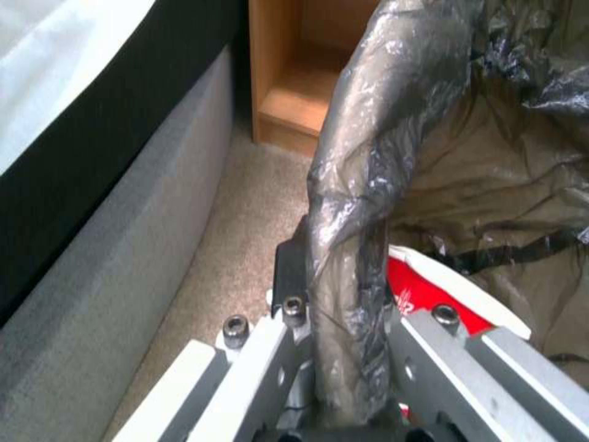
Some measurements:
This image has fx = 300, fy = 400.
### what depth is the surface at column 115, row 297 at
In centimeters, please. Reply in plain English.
Relative to the camera, the surface at column 115, row 297 sits at a depth of 33.1 cm.

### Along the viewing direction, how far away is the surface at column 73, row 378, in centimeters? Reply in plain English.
The distance from the camera to the surface at column 73, row 378 is 29.6 cm.

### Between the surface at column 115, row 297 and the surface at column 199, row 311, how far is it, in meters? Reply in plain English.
The distance of the surface at column 199, row 311 from the surface at column 115, row 297 is about 0.150 m.

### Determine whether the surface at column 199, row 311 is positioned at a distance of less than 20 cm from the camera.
No

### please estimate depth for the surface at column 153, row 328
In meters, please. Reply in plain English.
Seen from the camera, the surface at column 153, row 328 lies at a depth of 0.429 m.

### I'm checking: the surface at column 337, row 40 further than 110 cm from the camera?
No

